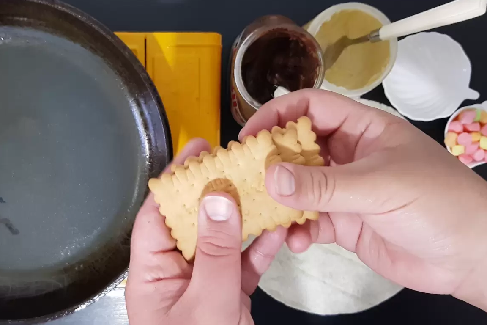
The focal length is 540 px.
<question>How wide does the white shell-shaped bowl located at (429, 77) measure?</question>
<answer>0.070 m.</answer>
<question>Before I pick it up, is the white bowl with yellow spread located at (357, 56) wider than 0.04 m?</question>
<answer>Yes.</answer>
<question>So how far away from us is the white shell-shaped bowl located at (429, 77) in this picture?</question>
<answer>0.415 m.</answer>
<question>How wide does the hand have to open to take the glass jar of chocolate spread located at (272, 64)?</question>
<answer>0.071 m.</answer>
